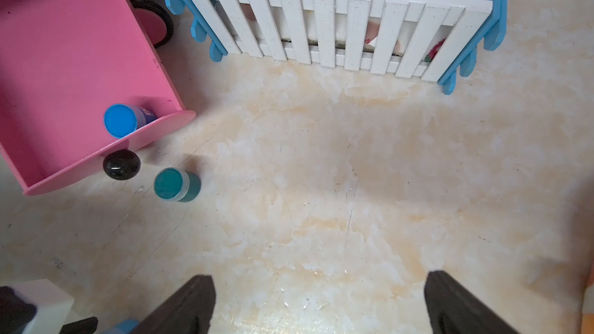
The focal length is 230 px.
forward distance from the gripper tips along the approach axis to the small blue-lidded plastic jar at (x=177, y=185) (mm)	143
fingertips to the round black knob at (x=122, y=160) along approach axis (mm)	148
the round black knob at (x=122, y=160) L/R of the jaws	left
fingertip-to-small blue-lidded plastic jar at (x=177, y=185) lateral offset (mm)	left by 148
